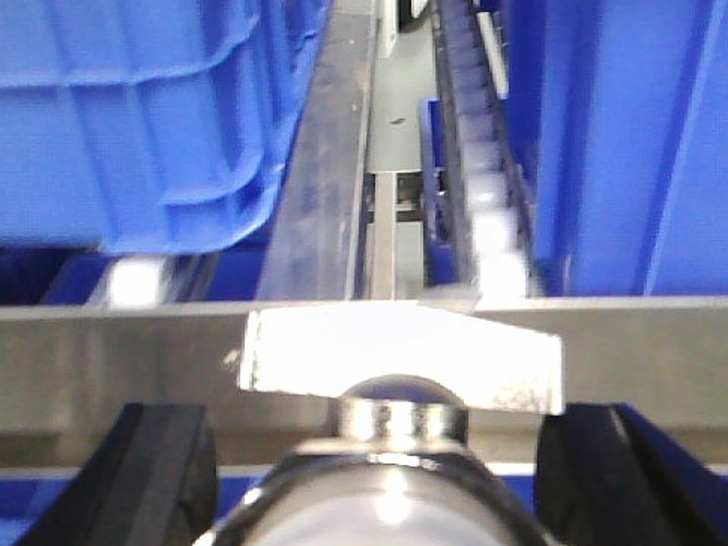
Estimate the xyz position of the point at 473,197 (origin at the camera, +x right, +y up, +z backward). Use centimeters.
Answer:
(5.5, 3.8, -36.6)

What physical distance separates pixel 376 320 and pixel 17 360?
0.272m

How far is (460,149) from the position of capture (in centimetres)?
40.9

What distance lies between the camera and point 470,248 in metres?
0.342

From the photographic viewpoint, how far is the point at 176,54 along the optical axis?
274 mm

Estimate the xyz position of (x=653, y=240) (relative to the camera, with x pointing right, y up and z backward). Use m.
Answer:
(0.103, 0.011, -0.261)

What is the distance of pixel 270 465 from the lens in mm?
318

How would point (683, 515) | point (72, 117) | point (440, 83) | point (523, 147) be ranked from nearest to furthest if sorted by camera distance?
point (683, 515)
point (72, 117)
point (523, 147)
point (440, 83)

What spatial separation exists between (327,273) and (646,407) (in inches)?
5.75

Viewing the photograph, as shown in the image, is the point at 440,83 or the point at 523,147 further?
the point at 440,83

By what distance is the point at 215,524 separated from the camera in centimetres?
10.2

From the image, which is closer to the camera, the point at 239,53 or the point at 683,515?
the point at 683,515

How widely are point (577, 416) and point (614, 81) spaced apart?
0.514 feet

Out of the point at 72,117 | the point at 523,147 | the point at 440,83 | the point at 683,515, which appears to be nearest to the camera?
the point at 683,515

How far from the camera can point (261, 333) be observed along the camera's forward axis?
10.1 cm

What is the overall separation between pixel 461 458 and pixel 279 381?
0.084ft

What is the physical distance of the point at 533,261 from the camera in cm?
30.7

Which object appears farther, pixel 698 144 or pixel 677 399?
pixel 677 399

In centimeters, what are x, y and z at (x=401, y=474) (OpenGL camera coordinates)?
(0.5, -2.5, -9.1)

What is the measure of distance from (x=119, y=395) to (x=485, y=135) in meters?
0.239

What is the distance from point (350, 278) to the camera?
33.9 centimetres

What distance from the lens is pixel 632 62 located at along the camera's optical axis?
22.8 centimetres

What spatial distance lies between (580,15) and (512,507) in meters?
0.188
